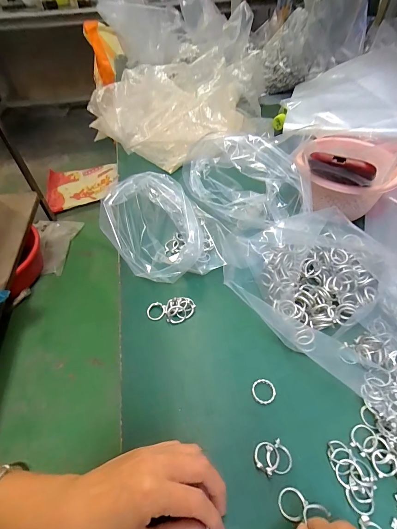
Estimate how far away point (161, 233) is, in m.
0.348
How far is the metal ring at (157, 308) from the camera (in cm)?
35.3
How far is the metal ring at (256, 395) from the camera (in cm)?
29.1
